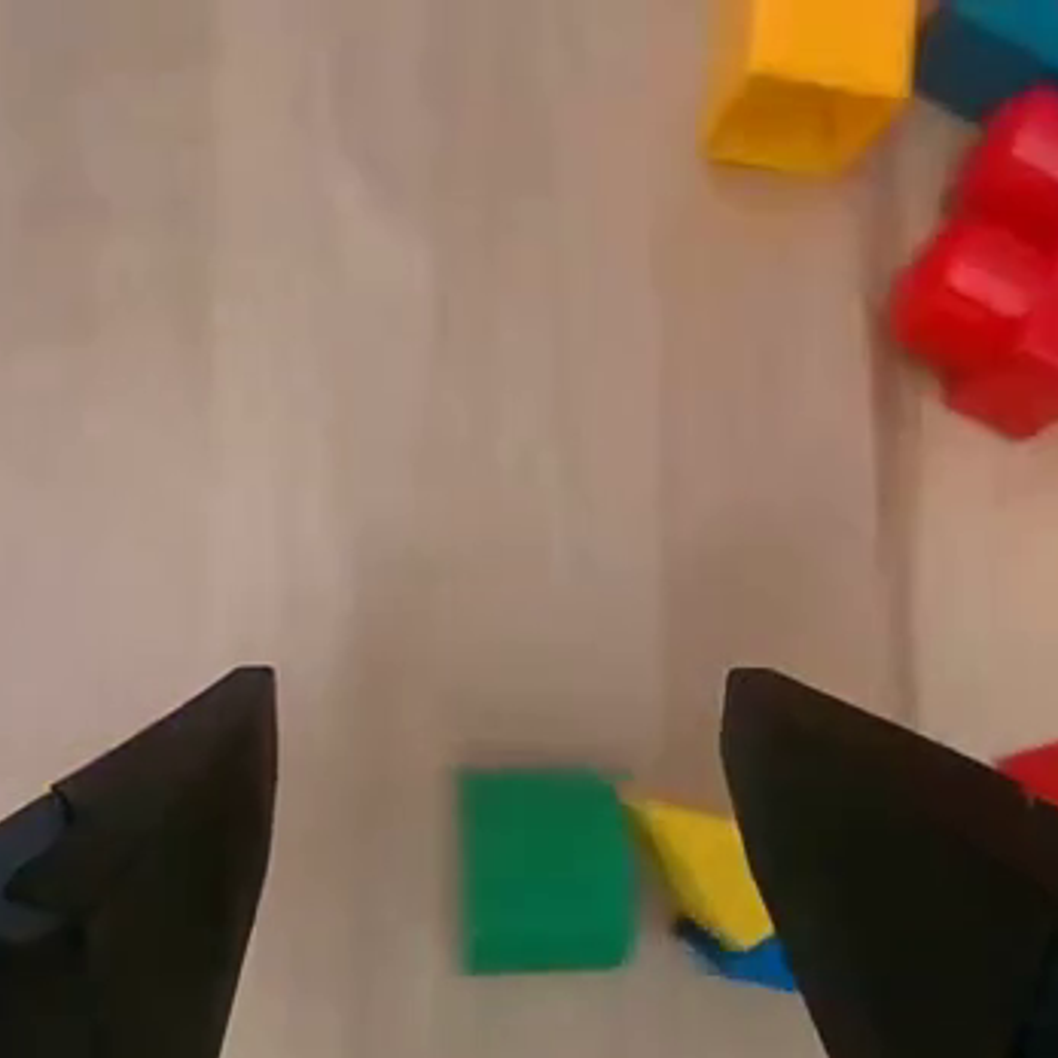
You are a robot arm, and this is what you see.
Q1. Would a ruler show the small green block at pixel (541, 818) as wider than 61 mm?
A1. No.

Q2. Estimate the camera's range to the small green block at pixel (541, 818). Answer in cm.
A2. Around 18.3 cm.

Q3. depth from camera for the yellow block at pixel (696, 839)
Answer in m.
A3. Around 0.179 m.

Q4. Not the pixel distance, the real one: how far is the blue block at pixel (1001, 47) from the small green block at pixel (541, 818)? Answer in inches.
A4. Around 7.1 in.

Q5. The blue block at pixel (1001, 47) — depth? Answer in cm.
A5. Around 19.8 cm.

